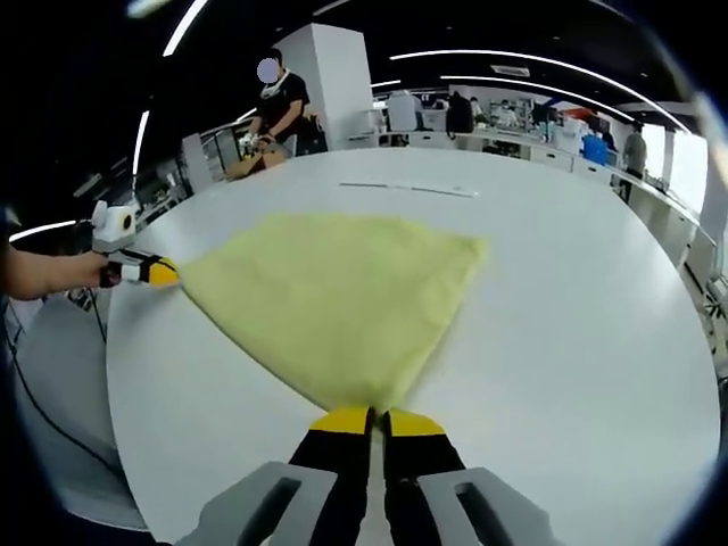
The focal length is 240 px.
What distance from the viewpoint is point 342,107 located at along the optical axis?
7.170 ft

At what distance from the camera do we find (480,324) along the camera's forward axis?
160mm

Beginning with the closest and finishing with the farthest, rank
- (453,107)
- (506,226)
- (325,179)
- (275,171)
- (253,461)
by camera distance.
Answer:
(253,461)
(506,226)
(325,179)
(275,171)
(453,107)

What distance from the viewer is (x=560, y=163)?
1325 mm

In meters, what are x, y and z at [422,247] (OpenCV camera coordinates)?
(0.049, -0.049, 0.236)

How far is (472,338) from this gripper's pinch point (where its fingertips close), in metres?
0.066

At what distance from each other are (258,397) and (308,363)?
42 mm

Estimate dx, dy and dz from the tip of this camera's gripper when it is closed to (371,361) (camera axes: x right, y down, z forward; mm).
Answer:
(-13, -16, 13)

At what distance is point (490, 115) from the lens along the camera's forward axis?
3.744 meters

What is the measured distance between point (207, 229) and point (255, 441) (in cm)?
51.7

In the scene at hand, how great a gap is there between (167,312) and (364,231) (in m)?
0.272

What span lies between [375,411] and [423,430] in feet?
0.124

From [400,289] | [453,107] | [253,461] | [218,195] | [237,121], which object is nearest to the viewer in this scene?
[253,461]

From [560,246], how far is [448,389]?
238 millimetres

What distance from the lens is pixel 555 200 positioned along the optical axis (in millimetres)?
342

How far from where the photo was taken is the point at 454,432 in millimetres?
107

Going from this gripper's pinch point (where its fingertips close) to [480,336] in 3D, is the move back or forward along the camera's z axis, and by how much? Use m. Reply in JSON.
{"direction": "forward", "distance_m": 0.025}

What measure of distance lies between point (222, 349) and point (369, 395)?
0.132 m

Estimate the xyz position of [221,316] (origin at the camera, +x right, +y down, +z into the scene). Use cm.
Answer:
(-14.6, 2.0, 19.6)

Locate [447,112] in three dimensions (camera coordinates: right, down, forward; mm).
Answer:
(666, -1666, 1638)

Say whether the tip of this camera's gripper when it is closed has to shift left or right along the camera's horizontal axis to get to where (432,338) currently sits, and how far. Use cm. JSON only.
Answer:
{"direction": "right", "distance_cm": 2.7}

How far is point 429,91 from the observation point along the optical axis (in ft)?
11.687

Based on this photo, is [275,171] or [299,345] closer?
[299,345]

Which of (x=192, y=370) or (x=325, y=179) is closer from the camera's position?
(x=192, y=370)

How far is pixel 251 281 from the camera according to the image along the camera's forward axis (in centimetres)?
23.2

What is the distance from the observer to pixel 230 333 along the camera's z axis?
0.179m

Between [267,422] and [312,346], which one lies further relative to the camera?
[312,346]
